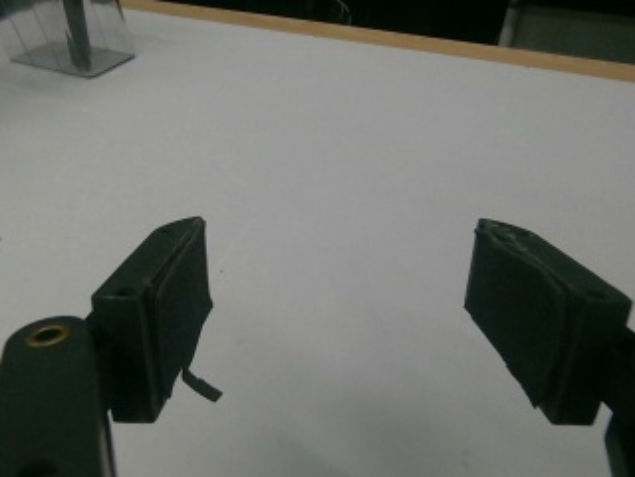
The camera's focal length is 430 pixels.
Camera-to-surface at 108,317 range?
68 mm

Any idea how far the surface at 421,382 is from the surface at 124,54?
403 mm

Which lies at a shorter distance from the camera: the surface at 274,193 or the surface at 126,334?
The surface at 126,334

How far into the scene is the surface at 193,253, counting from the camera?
88 mm

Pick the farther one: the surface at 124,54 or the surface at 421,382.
The surface at 124,54

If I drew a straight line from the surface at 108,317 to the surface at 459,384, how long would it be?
132 mm

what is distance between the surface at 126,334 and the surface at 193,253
24 mm

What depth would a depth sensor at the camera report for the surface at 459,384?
159 mm

